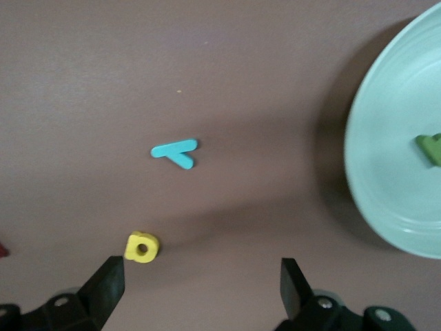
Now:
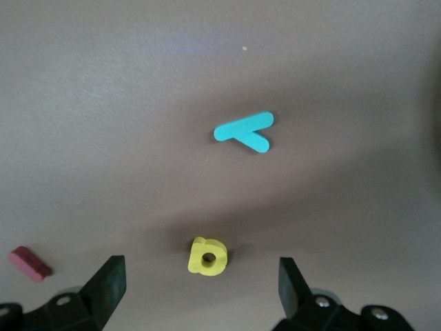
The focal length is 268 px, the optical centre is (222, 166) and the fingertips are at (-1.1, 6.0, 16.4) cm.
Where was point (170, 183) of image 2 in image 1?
[116, 186]
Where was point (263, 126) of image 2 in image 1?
[189, 149]
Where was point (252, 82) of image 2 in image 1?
[183, 116]
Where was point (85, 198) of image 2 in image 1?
[44, 193]
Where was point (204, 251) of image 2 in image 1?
[139, 242]
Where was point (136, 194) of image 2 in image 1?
[88, 192]
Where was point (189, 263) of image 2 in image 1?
[125, 251]
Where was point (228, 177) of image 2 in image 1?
[161, 185]
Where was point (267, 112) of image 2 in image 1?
[192, 139]
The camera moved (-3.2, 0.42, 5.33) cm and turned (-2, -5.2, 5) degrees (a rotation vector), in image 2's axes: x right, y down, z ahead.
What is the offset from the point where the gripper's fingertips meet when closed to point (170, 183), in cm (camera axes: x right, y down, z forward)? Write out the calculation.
Match in image 1: (116, 186)
Lens distortion: small
Without the rotation = (116, 186) rotated by (2, 5.2, -5) degrees = (145, 184)
Shift in x = 145 − 170 = -25 px
Pixels from centre = 145 − 222 = -77 px
Depth = (focal length × move right − pixels from centre × move ahead) / shift = (268 × (-3.2) − (-77) × 5.33) / (-25) = (-857.6 − (-410.41)) / (-25) = -447.19 / (-25) = 17.9 cm
Right of the camera = (x − centre x) × depth / focal length = (170 − 222) × 17.9 / 268 = -3.5 cm
Down from the camera = (y − centre y) × depth / focal length = (183 − 166) × 17.9 / 268 = 1.1 cm
Offset = (right, down, depth) − fingertips = (-3.5, 1.1, 17.9) − (-1.1, 6.0, 16.4) = (-2.4, -4.9, 1.5) cm
Is that point where the fingertips would close? no
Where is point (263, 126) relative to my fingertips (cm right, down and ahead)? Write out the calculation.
Match in image 1: (189, 149)
Lens distortion: small
Without the rotation = (189, 149) rotated by (2, 5.2, -5) degrees = (212, 142)
Shift in x = 212 − 263 = -51 px
Pixels from centre = 212 − 222 = -10 px
Depth = (focal length × move right − pixels from centre × move ahead) / shift = (268 × (-3.2) − (-10) × 5.33) / (-51) = (-857.6 − (-53.3)) / (-51) = -804.3 / (-51) = 15.8 cm
Right of the camera = (x − centre x) × depth / focal length = (263 − 222) × 15.8 / 268 = 2.4 cm
Down from the camera = (y − centre y) × depth / focal length = (126 − 166) × 15.8 / 268 = -2.4 cm
Offset = (right, down, depth) − fingertips = (2.4, -2.4, 15.8) − (-1.1, 6.0, 16.4) = (3.5, -8.4, -0.6) cm
Is that point where the fingertips would close? no
